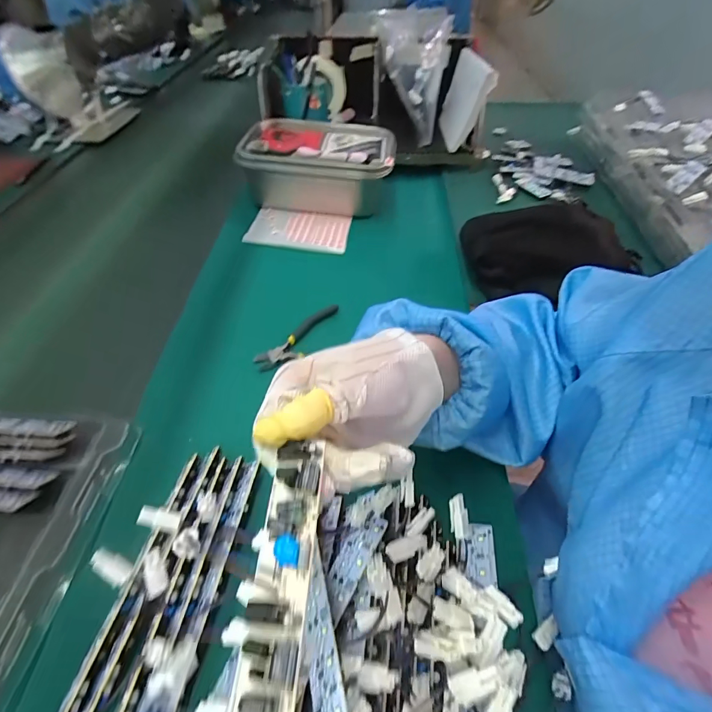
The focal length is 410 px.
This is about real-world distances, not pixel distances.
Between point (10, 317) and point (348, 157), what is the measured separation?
730mm

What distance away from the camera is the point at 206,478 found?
0.35 metres

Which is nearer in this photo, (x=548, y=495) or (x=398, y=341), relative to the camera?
(x=398, y=341)

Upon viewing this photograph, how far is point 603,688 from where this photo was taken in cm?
18.7

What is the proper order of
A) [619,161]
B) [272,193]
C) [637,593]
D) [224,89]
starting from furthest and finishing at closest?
[224,89] > [619,161] > [272,193] > [637,593]

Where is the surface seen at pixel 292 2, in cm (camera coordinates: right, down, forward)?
(-27.0, -150.5, 173.6)

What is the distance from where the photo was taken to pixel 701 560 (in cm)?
16.2

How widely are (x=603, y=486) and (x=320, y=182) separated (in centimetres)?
54.4

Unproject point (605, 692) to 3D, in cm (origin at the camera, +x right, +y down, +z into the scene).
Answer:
(11.3, 15.3, 18.6)

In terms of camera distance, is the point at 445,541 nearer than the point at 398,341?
No

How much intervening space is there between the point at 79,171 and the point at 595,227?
0.88 metres

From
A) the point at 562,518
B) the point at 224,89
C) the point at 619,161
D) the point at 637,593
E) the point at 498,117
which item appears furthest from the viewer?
the point at 224,89

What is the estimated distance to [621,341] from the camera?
27.2cm

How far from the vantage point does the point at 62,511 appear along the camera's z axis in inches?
13.00

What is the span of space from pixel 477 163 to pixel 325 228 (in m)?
0.35

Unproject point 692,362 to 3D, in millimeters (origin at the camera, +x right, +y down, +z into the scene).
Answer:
(196, 4, 237)

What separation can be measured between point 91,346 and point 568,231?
37.16 inches

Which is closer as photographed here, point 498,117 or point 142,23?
point 142,23

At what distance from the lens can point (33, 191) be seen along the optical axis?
28.40 inches

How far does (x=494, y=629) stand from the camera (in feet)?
0.73

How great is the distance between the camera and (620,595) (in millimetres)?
189

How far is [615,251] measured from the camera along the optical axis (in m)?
0.51

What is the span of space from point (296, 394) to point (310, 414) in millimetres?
28
